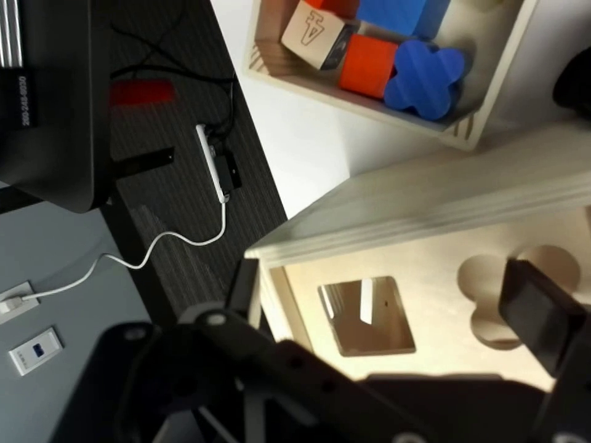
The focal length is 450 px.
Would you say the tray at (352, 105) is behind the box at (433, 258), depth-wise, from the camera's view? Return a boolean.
true
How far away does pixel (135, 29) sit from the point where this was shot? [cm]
Estimated at 122.4 cm.
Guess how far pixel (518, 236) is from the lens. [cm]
Estimated at 14.8 cm.
